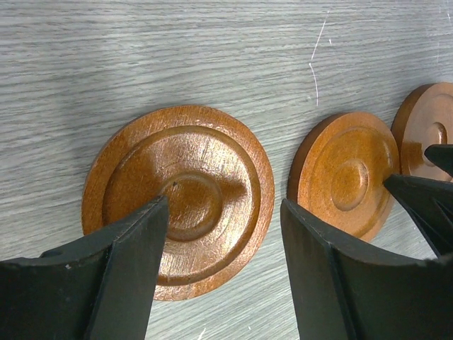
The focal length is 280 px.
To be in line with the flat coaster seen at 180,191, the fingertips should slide 2.2 centimeters left.
